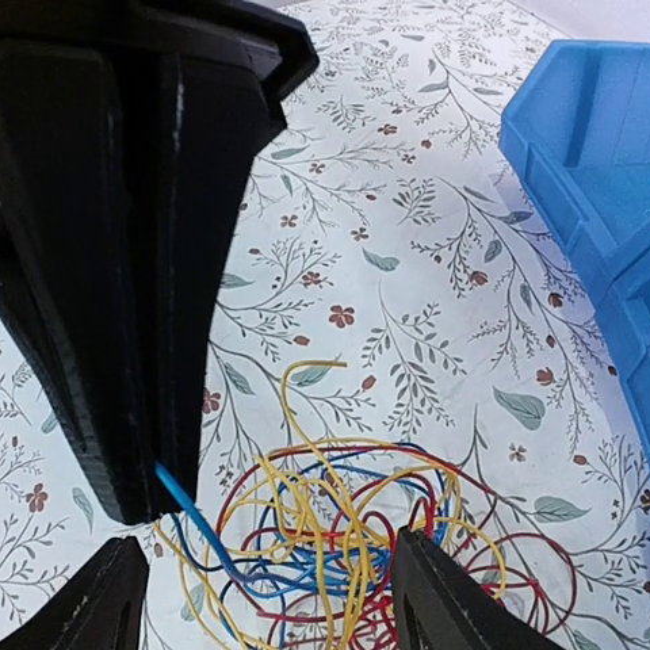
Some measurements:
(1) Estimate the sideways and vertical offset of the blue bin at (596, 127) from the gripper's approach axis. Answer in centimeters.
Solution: It's 25.3 cm right and 10.8 cm up in the gripper's frame.
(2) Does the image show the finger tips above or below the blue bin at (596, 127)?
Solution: In the image, the finger tips are below the blue bin at (596, 127).
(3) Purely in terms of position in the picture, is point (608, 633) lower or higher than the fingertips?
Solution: In the picture, point (608, 633) appears lower than the fingertips.
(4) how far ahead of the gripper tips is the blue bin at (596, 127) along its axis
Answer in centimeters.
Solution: 23.6 cm ahead.
